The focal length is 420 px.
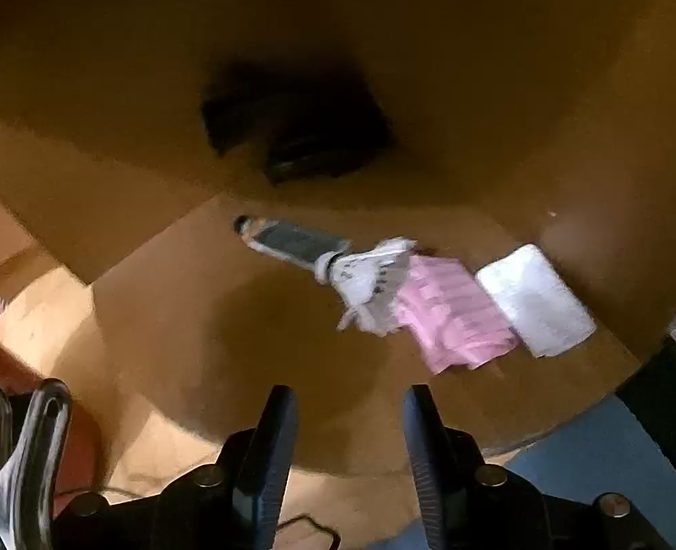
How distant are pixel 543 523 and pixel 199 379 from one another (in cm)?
31.4

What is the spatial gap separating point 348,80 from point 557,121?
262mm

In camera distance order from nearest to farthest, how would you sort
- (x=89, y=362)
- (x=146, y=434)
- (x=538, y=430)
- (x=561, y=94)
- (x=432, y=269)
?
(x=561, y=94) → (x=538, y=430) → (x=432, y=269) → (x=146, y=434) → (x=89, y=362)

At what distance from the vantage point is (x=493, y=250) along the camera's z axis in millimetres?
308

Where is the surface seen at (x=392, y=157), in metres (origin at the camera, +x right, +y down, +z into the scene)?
(0.053, -0.117, 0.401)

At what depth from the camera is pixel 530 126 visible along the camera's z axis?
217mm

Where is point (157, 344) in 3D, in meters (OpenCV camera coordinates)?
(-0.172, 0.065, 0.367)

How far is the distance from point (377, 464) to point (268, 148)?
325 millimetres

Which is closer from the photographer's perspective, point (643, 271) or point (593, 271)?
point (643, 271)

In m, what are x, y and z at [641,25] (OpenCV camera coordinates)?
(0.114, -0.098, 0.107)

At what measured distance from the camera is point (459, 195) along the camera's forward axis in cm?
34.9

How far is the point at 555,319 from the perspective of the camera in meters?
0.248

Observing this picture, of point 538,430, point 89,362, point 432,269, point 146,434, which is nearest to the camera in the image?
point 538,430

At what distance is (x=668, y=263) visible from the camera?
0.163 m

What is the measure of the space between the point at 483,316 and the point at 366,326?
84 mm

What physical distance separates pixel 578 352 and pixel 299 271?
231 millimetres

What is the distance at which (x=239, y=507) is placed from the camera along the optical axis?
0.239 ft

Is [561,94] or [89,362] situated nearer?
[561,94]

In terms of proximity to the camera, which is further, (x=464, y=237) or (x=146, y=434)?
(x=146, y=434)

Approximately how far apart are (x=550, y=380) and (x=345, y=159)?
0.272 meters

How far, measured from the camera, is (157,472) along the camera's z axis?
41.6 cm

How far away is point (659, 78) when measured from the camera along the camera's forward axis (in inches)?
4.50

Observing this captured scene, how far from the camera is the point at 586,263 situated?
0.236m
